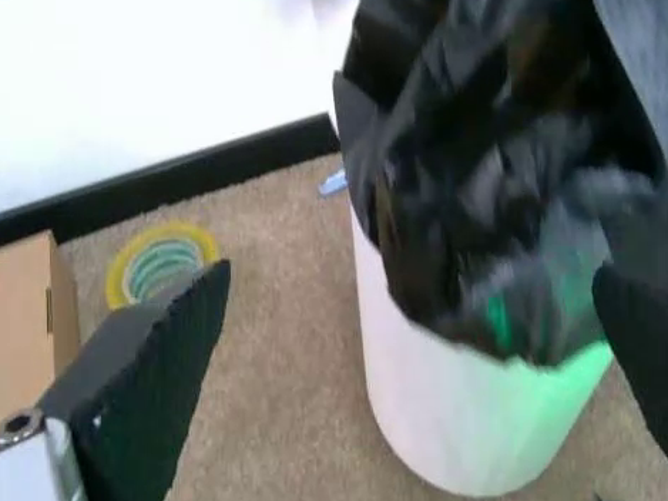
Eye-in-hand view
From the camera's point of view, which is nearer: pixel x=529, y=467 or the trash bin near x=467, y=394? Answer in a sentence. It looks like the trash bin near x=467, y=394 is nearer.
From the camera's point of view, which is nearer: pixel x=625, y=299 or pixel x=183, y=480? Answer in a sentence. It looks like pixel x=625, y=299 is nearer.
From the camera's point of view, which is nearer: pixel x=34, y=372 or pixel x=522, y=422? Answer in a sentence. It looks like pixel x=522, y=422 is nearer.
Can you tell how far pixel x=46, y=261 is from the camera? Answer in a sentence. It's roughly 466 mm from the lens.
